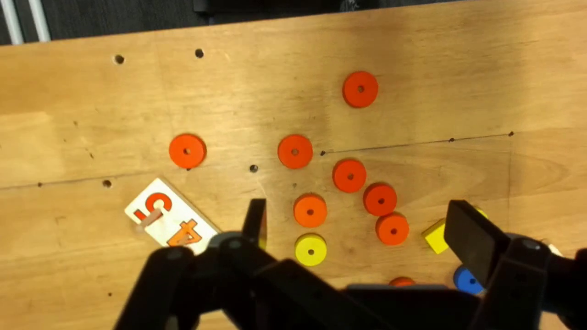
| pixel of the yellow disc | <311, 250> |
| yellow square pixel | <435, 236> |
